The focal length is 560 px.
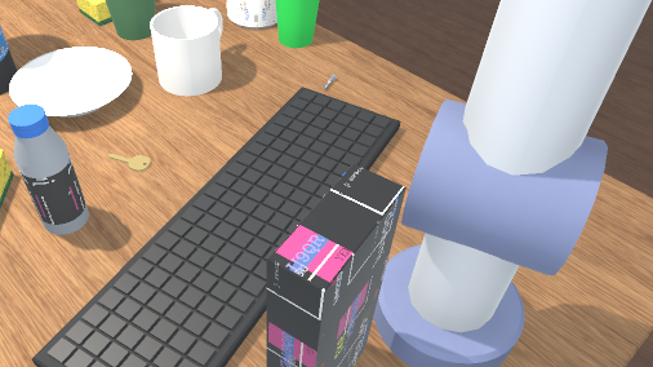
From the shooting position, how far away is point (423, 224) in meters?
0.370

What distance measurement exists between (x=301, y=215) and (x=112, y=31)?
0.452 m

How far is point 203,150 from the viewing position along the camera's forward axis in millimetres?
624

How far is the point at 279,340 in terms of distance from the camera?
0.337 metres

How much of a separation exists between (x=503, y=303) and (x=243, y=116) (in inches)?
14.22

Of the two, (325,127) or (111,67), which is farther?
(111,67)

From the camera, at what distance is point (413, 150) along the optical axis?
0.649 m

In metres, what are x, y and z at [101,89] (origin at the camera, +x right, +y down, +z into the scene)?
(-0.282, -0.118, 0.686)

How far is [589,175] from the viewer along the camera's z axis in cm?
33.4

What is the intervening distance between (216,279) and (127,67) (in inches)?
13.62

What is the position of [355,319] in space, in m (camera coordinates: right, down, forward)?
(0.019, 0.091, 0.376)

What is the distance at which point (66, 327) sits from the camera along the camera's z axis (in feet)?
1.433

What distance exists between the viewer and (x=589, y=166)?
1.101ft

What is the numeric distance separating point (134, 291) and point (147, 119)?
0.261 meters

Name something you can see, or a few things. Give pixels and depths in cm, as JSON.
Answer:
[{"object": "mug", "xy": [191, 56], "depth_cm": 65.8}, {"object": "keyboard", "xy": [208, 270], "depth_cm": 48.7}]

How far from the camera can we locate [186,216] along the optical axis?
530 mm
